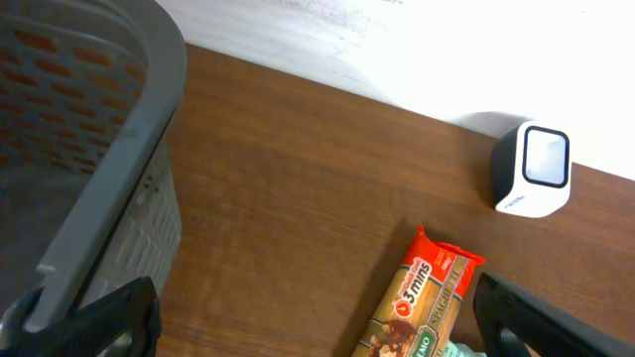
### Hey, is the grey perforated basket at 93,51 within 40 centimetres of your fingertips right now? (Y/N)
Y

